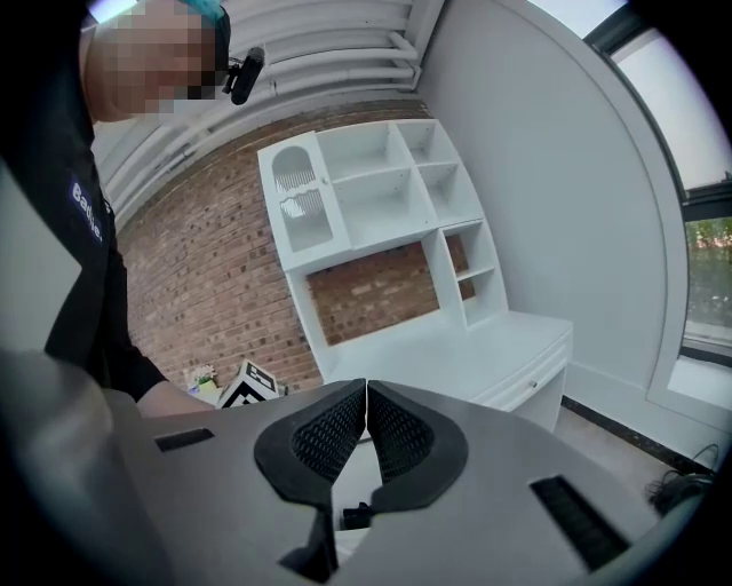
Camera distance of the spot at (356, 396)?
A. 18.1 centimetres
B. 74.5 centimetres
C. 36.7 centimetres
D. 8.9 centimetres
D. 8.9 centimetres
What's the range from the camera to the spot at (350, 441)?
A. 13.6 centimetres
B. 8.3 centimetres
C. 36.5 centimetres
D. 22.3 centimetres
B. 8.3 centimetres
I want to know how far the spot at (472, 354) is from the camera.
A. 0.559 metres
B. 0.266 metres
A. 0.559 metres
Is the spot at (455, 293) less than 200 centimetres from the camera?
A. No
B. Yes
B. Yes
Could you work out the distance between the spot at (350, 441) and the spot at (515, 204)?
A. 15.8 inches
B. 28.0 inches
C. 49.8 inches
C. 49.8 inches
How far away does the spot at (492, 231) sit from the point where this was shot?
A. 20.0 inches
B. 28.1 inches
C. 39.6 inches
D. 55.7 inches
C. 39.6 inches
